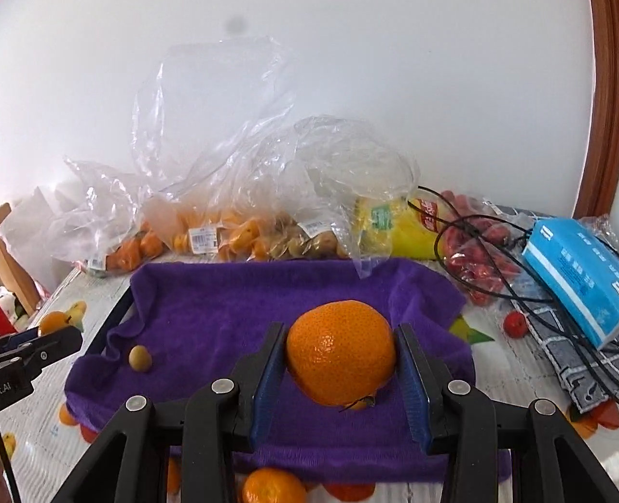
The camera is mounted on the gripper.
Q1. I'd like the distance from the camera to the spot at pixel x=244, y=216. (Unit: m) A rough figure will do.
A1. around 0.38 meters

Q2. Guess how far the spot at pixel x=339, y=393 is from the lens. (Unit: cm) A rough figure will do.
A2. around 9 centimeters

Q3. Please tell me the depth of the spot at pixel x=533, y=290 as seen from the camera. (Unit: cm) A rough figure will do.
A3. around 25 centimeters

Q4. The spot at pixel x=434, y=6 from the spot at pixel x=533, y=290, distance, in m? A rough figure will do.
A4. around 0.40 meters

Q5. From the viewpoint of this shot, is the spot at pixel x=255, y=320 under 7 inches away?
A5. no

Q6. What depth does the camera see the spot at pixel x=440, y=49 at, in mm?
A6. around 321 millimeters

